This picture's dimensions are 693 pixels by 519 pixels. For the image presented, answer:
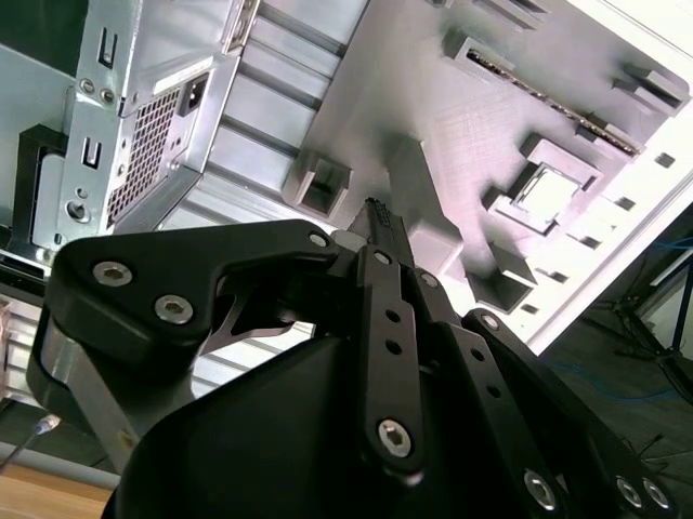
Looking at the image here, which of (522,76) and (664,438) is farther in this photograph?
(664,438)

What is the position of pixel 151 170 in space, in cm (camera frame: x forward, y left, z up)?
(25.3, 11.5, 5.1)

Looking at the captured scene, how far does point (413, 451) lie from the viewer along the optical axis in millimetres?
66

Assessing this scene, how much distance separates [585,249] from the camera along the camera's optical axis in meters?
0.363

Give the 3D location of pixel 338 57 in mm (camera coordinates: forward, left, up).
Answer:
(290, 5, 135)

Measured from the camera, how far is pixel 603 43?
273mm

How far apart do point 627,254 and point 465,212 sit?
0.151 meters

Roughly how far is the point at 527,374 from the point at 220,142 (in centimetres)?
28.2

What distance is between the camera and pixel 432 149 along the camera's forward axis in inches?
12.42

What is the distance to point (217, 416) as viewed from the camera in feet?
0.209

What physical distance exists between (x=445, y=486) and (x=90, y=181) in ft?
0.511

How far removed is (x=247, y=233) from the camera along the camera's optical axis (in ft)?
0.355

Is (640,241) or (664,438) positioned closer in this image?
(640,241)

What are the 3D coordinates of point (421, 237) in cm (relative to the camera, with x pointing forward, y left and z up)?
(19.4, -3.4, 0.8)

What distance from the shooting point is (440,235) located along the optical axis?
0.634 feet

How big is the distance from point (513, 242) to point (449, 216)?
0.061 meters

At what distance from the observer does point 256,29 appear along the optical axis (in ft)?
0.929

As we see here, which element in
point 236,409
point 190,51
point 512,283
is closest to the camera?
point 236,409

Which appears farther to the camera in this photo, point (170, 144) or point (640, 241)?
point (640, 241)

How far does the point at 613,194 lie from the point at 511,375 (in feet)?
0.957

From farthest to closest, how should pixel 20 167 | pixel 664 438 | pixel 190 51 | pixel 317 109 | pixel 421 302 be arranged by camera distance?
pixel 664 438
pixel 317 109
pixel 190 51
pixel 20 167
pixel 421 302

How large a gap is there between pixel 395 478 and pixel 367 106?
10.91 inches

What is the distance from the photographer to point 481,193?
0.332 m
